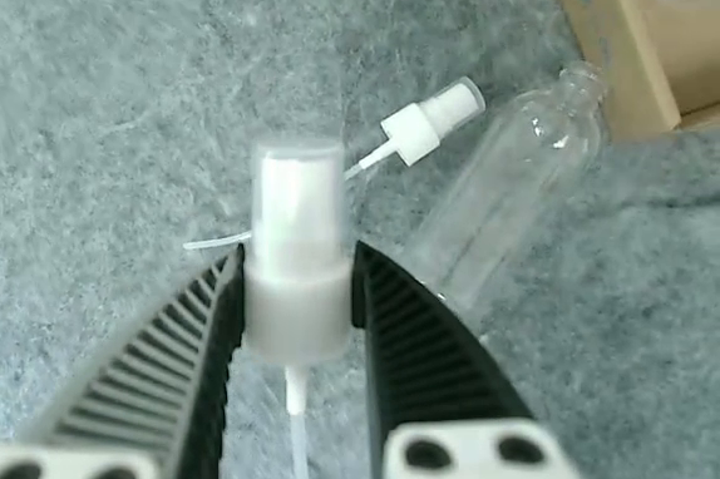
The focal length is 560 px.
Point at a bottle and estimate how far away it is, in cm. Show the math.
Location: (546, 136)
Opposite edges: (473, 153), (542, 201)
Span in pixels = √((542 - 473)² + (201 - 153)²) = 84 px
True span ≈ 3.5 cm
Distance = focal length × true span / span in pixels = 560 × 3.5 / 84 = 23.3 cm
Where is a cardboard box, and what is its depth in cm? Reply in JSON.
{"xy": [649, 55], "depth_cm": 19.4}
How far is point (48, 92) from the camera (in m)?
0.278
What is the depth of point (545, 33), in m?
0.240
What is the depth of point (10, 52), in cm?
28.1
